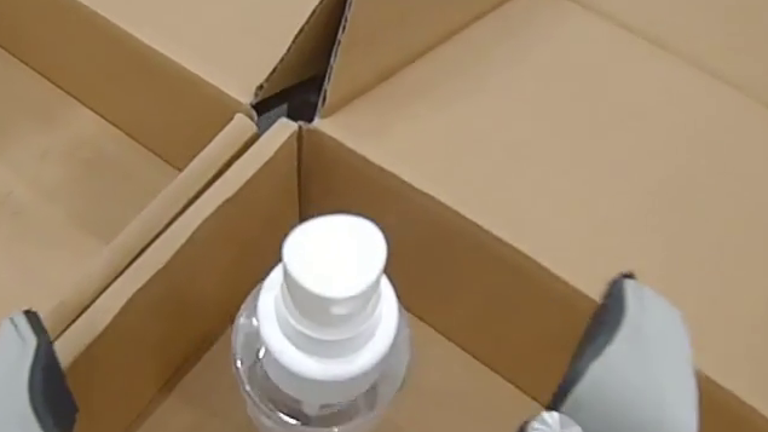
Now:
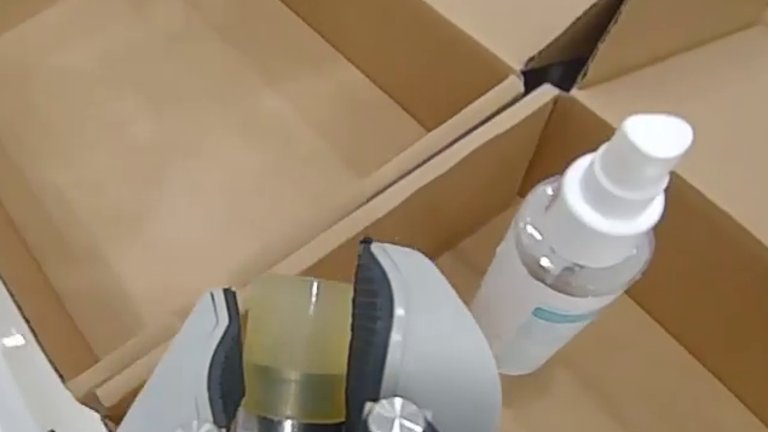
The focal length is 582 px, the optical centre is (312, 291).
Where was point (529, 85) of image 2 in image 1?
[262, 121]
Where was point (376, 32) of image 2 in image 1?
[94, 69]
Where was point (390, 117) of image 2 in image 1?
[136, 167]
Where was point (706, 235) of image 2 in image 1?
[500, 266]
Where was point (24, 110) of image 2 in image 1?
out of view
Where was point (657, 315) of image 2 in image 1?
[476, 348]
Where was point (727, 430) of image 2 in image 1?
out of view
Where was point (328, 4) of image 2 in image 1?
[36, 41]
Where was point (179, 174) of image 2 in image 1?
out of view
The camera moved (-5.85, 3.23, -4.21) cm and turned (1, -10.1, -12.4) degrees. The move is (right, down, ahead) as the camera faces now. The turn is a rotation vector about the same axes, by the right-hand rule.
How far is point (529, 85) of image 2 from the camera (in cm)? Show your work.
In image 1: (262, 121)
Lens distortion: small
Without the rotation = (262, 121) rotated by (-1, 10.1, 12.4) degrees = (401, 135)
Shift in x = 401 - 529 = -128 px
Pixels from centre = 401 - 312 = 89 px
Depth = (focal length * move right - pixels from centre * move ahead) / shift = (582 * (-5.85) - 89 * (-4.21)) / (-128) = (-3404.7 - (-374.69)) / (-128) = -3030.01 / (-128) = 23.7 cm
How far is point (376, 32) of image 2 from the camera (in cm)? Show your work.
In image 1: (94, 69)
Lens distortion: small
Without the rotation = (94, 69) rotated by (-1, 10.1, 12.4) degrees = (253, 60)
Shift in x = 253 - 376 = -123 px
Pixels from centre = 253 - 312 = -59 px
Depth = (focal length * move right - pixels from centre * move ahead) / shift = (582 * (-5.85) - (-59) * (-4.21)) / (-123) = (-3404.7 - 248.39) / (-123) = -3653.09 / (-123) = 29.7 cm
